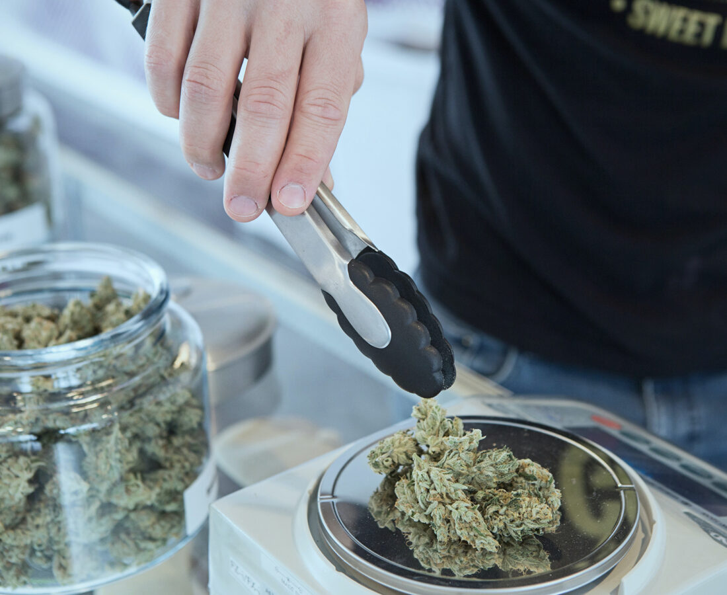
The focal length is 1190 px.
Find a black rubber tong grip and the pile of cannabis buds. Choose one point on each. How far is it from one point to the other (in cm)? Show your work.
Black rubber tong grip: pixel (406, 324), depth ≈ 45.7 cm
Pile of cannabis buds: pixel (462, 498), depth ≈ 45.7 cm
Offset across the image ≈ 7.0 cm
Depth offset = 45.7 - 45.7 = 0.0 cm
Straight-line distance = sqrt(offset across the image^2 + depth offset^2) = sqrt(7.0^2 + 0.0^2) = 7.0 cm
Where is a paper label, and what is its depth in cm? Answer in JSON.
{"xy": [201, 497], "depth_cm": 56.5}
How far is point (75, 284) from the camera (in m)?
0.650
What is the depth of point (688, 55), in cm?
72.3
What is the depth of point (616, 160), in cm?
75.5
